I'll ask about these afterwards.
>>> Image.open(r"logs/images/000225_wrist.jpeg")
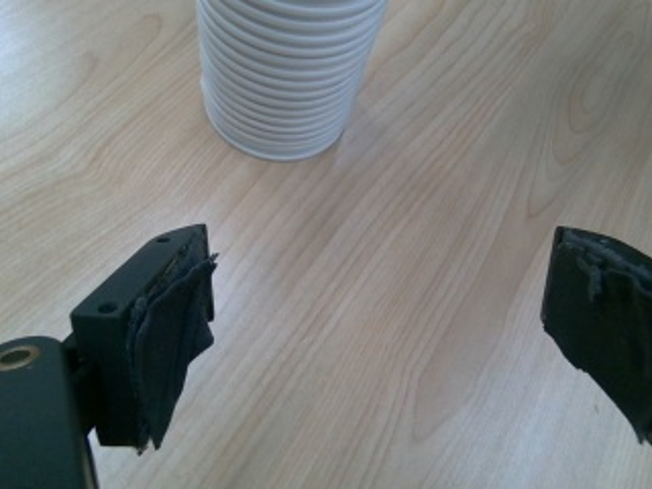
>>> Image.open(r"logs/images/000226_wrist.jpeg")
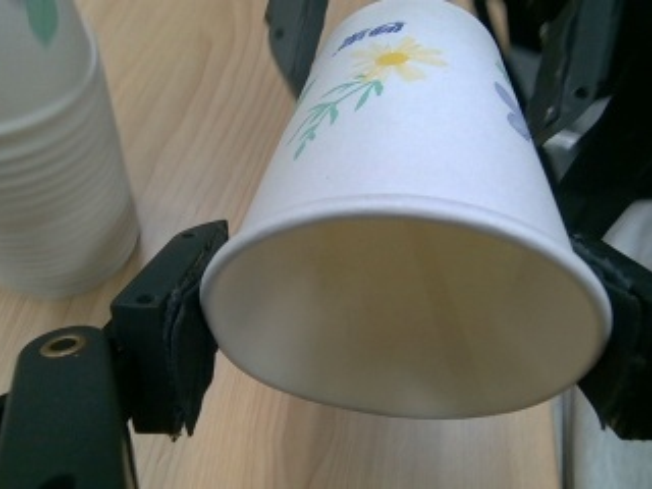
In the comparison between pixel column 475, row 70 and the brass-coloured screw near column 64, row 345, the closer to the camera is the brass-coloured screw near column 64, row 345.
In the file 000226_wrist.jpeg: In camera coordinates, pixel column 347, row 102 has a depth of 80mm.
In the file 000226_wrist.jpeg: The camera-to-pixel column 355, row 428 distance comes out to 204mm.
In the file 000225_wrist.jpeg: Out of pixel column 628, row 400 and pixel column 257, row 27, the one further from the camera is pixel column 257, row 27.
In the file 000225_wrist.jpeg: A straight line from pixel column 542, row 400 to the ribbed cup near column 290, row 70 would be 170mm long.
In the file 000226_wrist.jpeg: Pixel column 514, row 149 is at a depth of 75mm.
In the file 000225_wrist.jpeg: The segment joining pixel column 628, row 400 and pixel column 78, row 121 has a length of 223mm.
